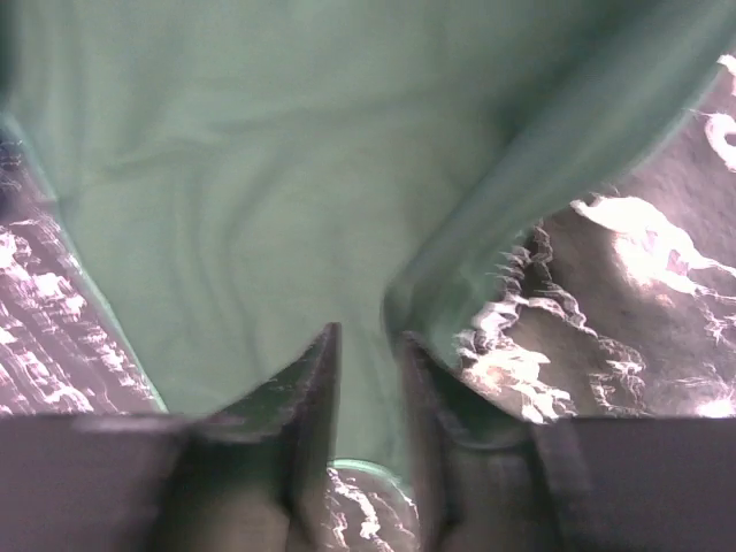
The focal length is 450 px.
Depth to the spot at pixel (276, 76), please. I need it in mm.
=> ~233 millimeters
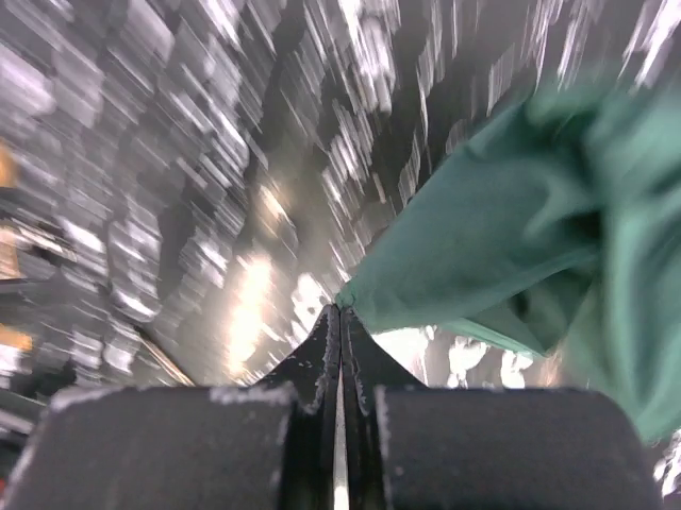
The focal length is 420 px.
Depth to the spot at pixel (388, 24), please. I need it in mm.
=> ~318 millimeters
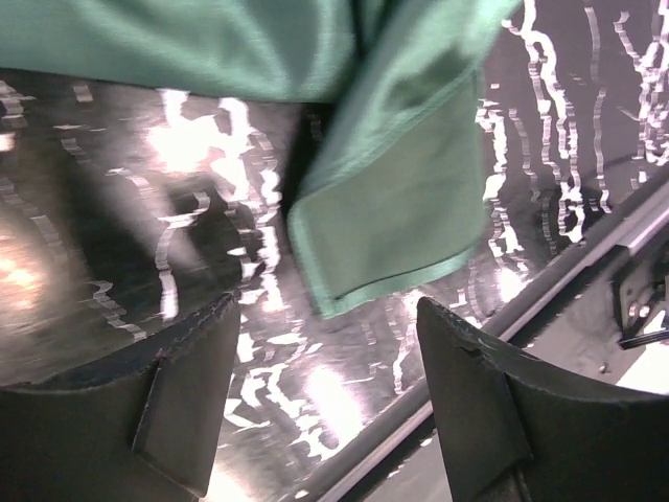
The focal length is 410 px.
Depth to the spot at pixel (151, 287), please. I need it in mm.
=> ~154 millimeters
